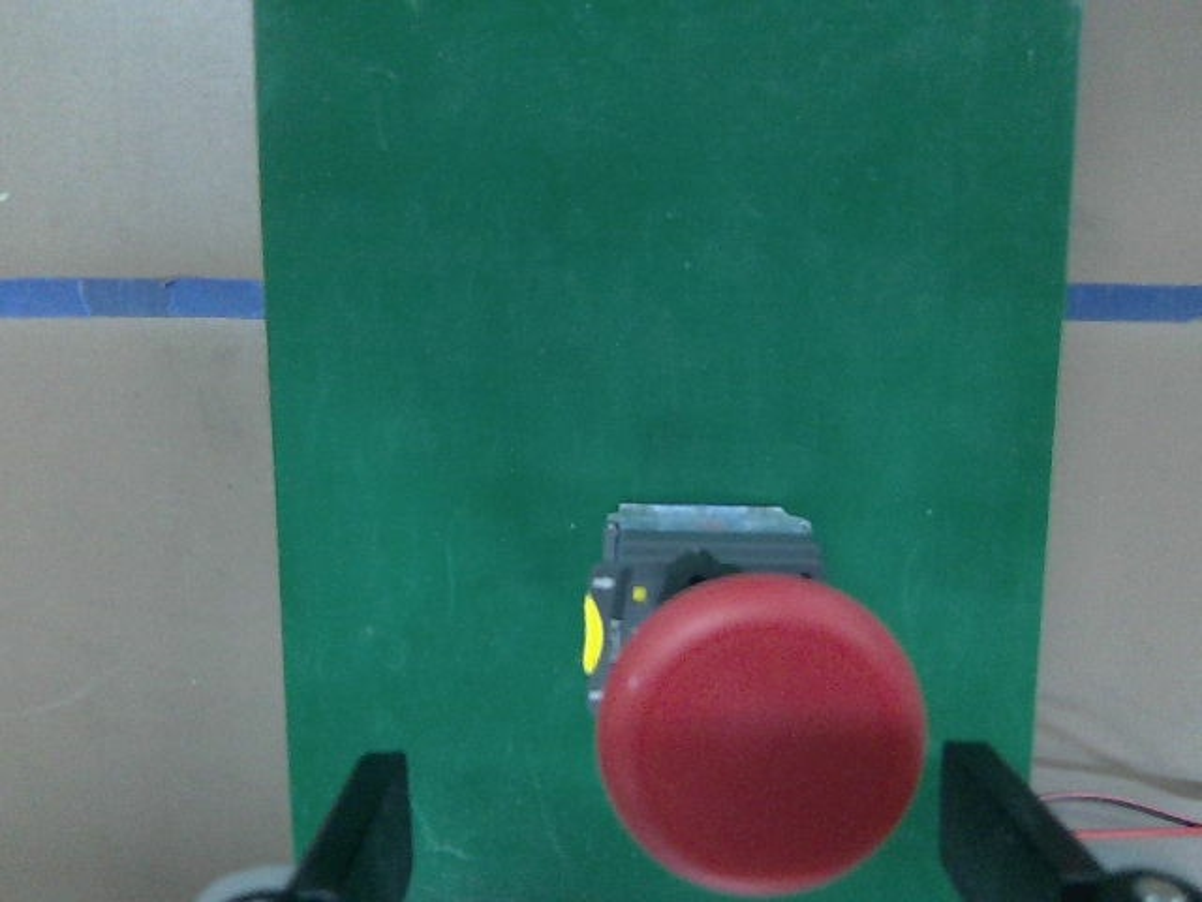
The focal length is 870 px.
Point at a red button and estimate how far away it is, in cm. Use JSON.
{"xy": [761, 722], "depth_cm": 12.9}
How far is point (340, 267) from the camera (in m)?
0.16
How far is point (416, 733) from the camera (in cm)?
17.2
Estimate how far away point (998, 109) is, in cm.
16.1
